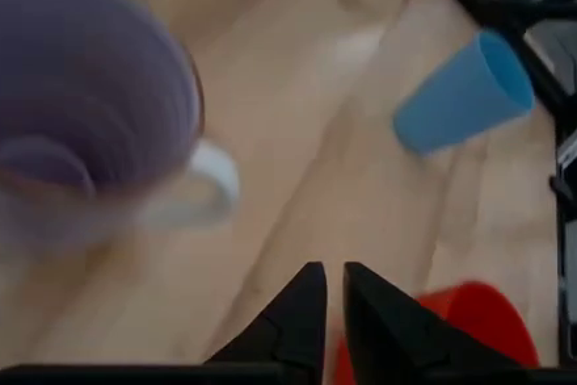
If depth is the z coordinate along the optical axis, pointing away from the lens, is the depth of the purple-grey mug higher than that of the light-blue cup?
[a] no
[b] yes
Answer: a
For someone standing across from the camera and looking straight back at it, is the light-blue cup to the right or left of the purple-grey mug?
[a] right
[b] left
Answer: b
Which direction would be a mistaken instruction for sliding from the light-blue cup over to the purple-grey mug in this image, right or left?
[a] right
[b] left
Answer: a
